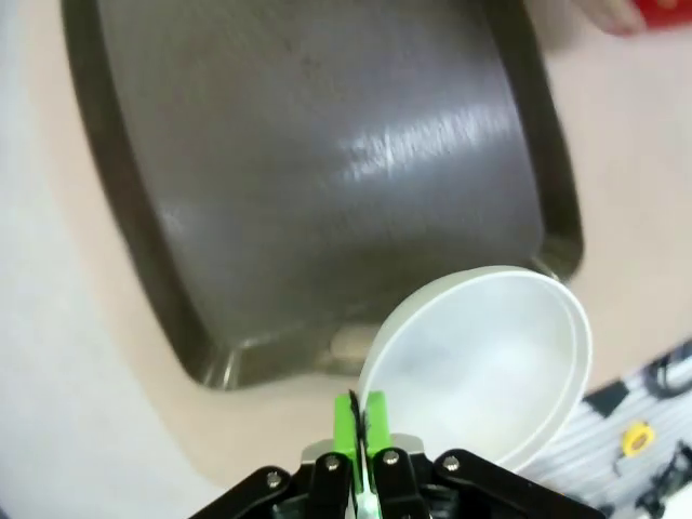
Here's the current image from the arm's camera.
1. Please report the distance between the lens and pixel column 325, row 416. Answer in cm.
28.3
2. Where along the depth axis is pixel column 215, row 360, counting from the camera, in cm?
26.5
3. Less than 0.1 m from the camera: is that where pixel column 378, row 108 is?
no
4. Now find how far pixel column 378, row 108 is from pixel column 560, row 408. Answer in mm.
189
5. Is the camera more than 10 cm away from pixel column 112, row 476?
yes
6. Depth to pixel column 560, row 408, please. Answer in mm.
157
